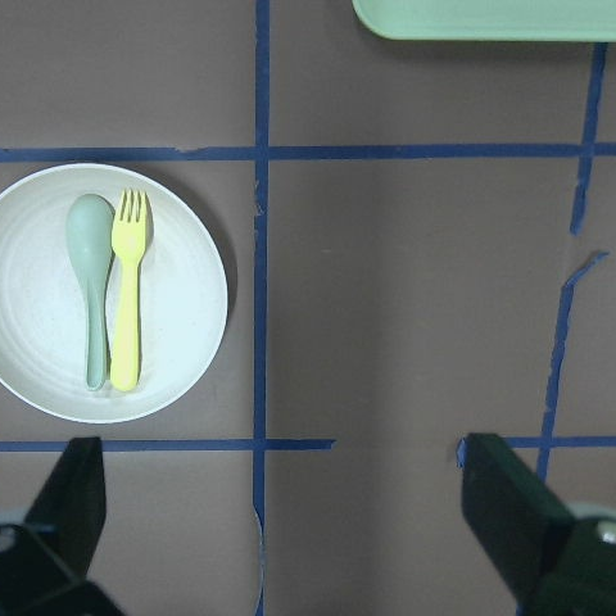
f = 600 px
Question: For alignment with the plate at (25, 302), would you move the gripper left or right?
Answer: Left

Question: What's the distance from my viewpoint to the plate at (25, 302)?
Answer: 47.0 cm

